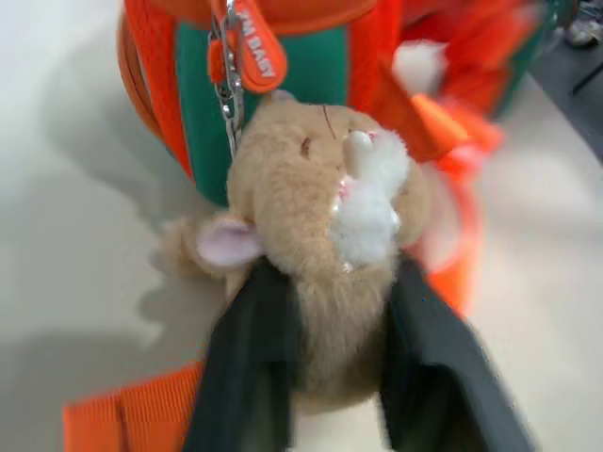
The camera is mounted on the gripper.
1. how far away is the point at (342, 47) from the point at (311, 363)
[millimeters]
94 millimeters
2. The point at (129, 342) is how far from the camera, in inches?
5.5 inches
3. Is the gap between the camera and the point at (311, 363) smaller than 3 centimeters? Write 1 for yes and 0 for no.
0
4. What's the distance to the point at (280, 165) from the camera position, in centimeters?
8.5 centimeters
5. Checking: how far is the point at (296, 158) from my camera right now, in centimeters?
8.5 centimeters
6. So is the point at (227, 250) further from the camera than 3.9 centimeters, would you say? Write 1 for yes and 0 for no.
1
